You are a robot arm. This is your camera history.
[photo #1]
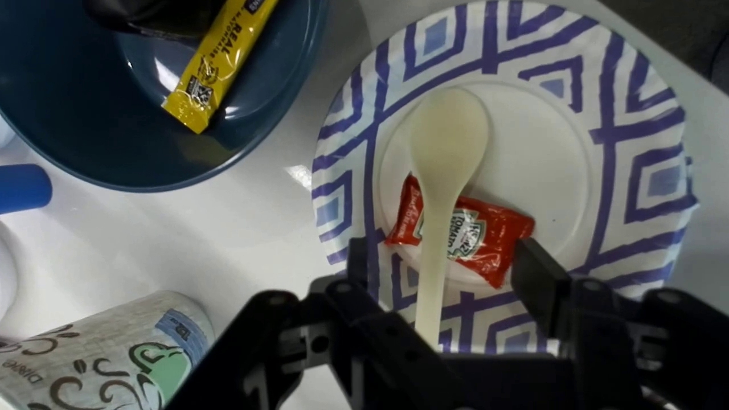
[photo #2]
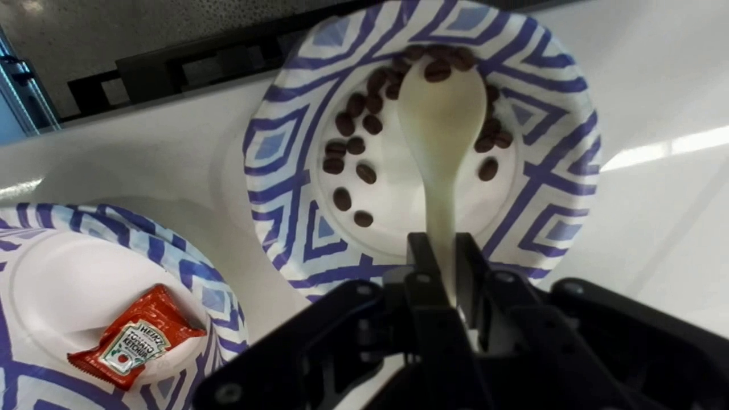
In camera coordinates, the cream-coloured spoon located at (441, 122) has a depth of 17 centimeters.
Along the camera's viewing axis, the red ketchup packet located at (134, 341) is 22 centimeters out.
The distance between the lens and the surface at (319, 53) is 13 centimeters.
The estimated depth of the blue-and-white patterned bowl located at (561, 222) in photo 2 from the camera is 18 centimeters.
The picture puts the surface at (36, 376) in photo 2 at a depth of 22 centimeters.
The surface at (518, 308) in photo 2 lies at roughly 11 centimeters from the camera.
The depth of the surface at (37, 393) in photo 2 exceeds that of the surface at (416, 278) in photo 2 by 9 centimeters.
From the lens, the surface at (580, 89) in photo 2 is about 15 centimeters away.
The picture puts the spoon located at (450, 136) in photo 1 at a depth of 19 centimeters.
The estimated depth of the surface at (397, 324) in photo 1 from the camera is 10 centimeters.
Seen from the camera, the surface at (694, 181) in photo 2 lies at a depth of 22 centimeters.
